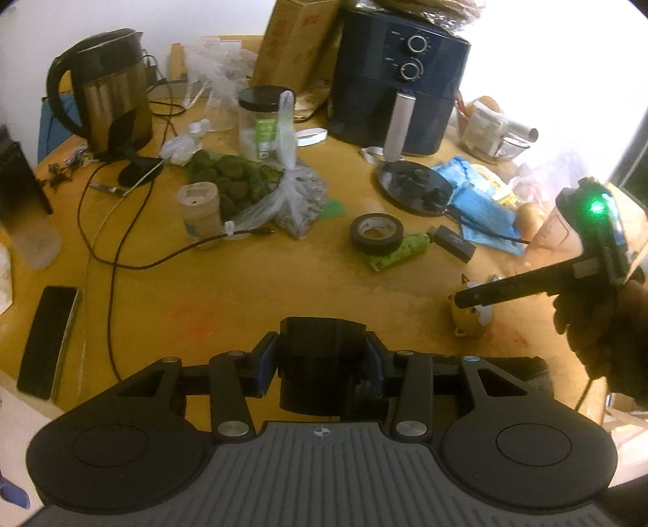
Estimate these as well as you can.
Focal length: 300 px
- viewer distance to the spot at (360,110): 0.531 m
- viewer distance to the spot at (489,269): 0.421 m
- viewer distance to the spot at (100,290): 0.304 m
